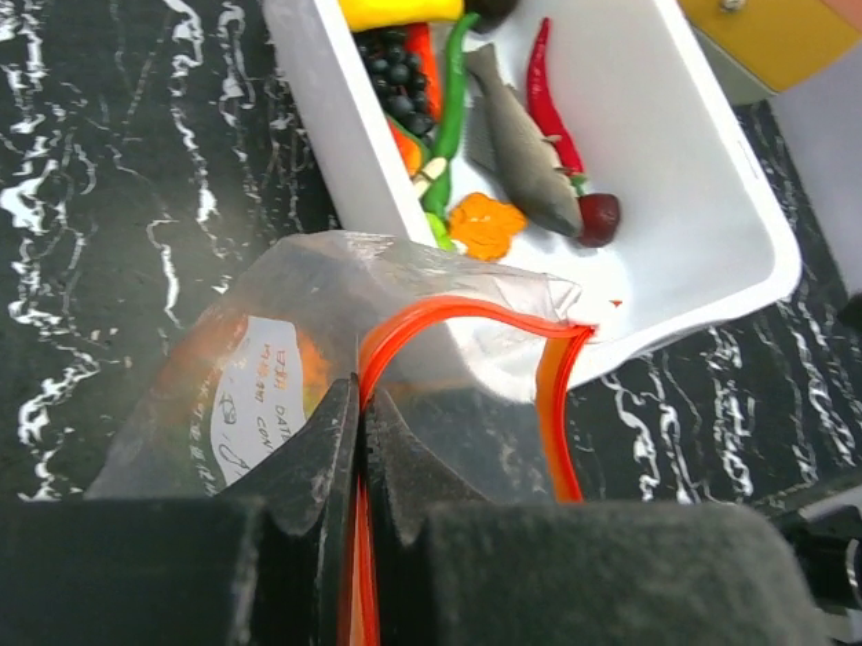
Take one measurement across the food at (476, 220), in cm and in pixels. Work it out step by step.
Real size ≈ 5.6 cm
Opposite edges: (457, 206), (509, 244)
Size in the image = sqrt((509 - 457)^2 + (244 - 206)^2) = 64 px
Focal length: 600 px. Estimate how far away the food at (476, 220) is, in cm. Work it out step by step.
Depth = focal length * real size / size in the image = 600 * 5.6 / 64 = 52.5 cm
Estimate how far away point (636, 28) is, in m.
0.498
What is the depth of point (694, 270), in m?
0.506
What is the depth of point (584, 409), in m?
0.523
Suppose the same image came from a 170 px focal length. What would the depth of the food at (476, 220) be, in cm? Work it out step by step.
Depth = focal length * real size / size in the image = 170 * 5.6 / 64 = 14.9 cm
